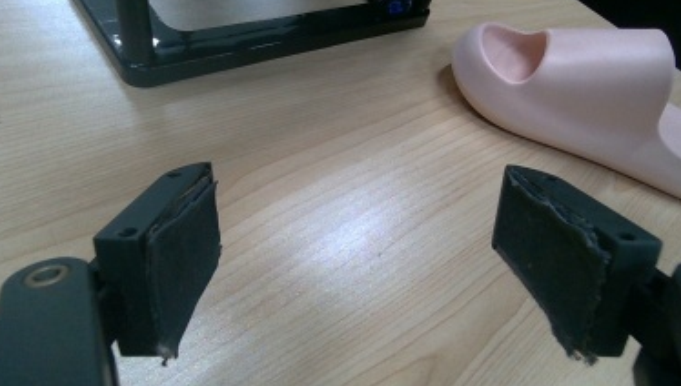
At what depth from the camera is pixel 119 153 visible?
0.20 metres

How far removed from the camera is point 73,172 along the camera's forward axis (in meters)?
0.18

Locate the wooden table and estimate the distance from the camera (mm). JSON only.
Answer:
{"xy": [346, 226], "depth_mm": 210}

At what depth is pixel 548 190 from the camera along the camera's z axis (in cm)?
9.2

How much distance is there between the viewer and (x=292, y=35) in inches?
11.10

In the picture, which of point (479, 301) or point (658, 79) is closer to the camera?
point (479, 301)

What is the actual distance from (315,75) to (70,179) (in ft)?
0.54

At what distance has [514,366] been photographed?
0.19m

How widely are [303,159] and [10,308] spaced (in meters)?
0.18

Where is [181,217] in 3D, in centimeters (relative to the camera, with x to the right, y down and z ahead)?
(-3.4, 0.5, 8.3)

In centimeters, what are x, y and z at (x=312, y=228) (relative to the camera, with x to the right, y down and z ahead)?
(-1.5, 1.8, 20.4)

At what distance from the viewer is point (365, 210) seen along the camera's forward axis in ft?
0.72

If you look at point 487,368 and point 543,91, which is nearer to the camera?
point 487,368

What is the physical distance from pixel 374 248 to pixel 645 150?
22.8 cm

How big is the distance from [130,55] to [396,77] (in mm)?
182

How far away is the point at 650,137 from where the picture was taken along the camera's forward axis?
0.935ft

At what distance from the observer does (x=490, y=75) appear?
283mm

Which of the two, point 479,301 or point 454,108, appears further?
point 454,108
